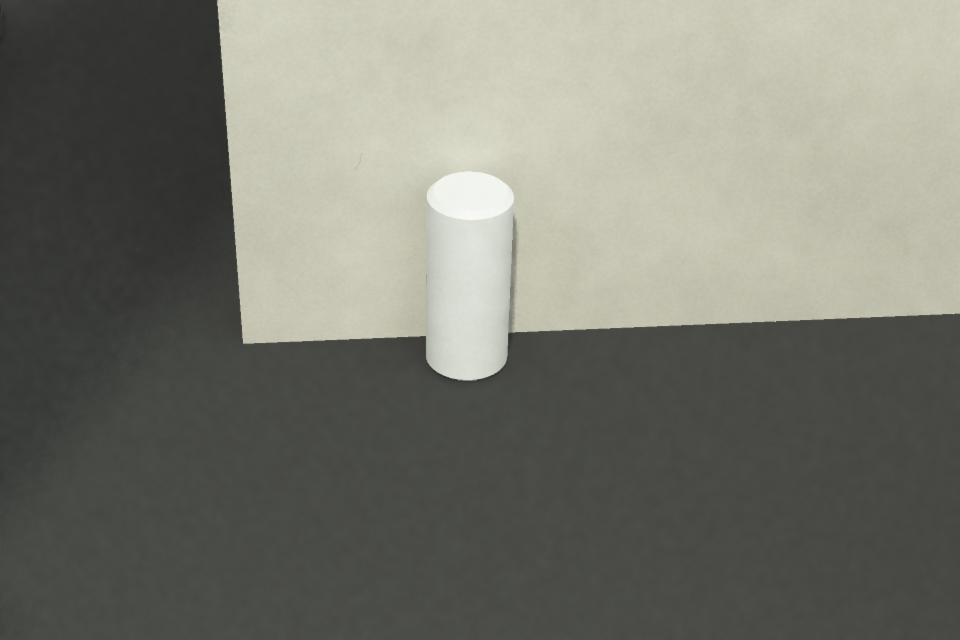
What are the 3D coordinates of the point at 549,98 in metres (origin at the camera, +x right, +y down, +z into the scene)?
(0.014, -0.046, 0.341)

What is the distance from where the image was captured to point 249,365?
14.29 inches

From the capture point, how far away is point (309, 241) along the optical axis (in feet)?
1.166

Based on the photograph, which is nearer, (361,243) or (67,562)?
(67,562)

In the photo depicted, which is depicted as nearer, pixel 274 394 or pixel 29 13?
pixel 274 394

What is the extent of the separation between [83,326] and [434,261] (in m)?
0.086

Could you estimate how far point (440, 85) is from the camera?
1.104 ft

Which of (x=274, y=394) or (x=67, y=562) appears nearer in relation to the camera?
(x=67, y=562)

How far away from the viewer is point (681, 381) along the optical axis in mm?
362

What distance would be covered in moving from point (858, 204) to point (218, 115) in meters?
0.182

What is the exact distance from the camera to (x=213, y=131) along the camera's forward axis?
17.57 inches

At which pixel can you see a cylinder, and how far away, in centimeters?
(468, 274), 34.2 centimeters

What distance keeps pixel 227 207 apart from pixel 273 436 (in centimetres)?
9.1

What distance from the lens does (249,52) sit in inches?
12.90

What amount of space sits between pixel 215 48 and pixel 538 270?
16.6 cm

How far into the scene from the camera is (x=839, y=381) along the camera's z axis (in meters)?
0.364

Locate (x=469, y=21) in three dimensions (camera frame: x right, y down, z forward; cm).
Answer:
(-0.2, -6.0, 32.9)

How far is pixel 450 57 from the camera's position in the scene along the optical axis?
13.11 inches
